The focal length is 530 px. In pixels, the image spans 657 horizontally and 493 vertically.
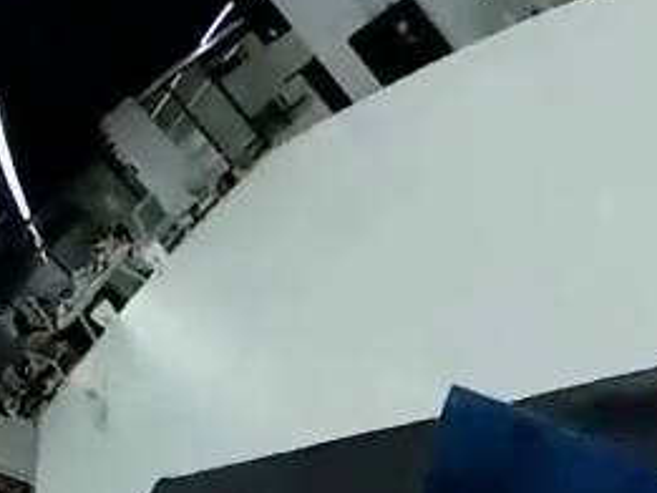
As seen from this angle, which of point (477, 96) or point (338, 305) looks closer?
point (338, 305)

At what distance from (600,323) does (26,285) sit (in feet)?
20.157

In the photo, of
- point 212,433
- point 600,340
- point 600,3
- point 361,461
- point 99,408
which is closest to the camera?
point 600,340

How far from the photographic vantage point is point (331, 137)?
118.9 cm

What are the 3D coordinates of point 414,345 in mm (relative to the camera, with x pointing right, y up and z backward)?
(54, -64, -335)

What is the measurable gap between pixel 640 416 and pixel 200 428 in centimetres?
39.4

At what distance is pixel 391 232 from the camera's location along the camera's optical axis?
510 mm

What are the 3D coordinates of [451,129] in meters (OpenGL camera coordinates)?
(0.150, 0.146, -0.634)

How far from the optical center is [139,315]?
118.9 cm

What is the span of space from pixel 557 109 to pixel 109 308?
1.278 m

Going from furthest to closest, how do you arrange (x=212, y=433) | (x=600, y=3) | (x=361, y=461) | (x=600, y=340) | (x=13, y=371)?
(x=13, y=371), (x=600, y=3), (x=212, y=433), (x=361, y=461), (x=600, y=340)

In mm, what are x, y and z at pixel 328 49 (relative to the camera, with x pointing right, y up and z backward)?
(-29, 1157, -2976)

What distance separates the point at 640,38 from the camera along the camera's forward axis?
1.545 feet

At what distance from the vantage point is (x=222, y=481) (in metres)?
0.365

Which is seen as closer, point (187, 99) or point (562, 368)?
point (562, 368)

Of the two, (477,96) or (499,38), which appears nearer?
(477,96)

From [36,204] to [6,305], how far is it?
45.30 inches

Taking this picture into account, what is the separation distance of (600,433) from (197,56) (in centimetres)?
578.7

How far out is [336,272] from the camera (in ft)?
1.722

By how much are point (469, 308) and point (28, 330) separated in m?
5.348

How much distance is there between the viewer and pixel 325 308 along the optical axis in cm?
47.9

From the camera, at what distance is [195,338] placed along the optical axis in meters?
0.705

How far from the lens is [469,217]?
0.421 meters
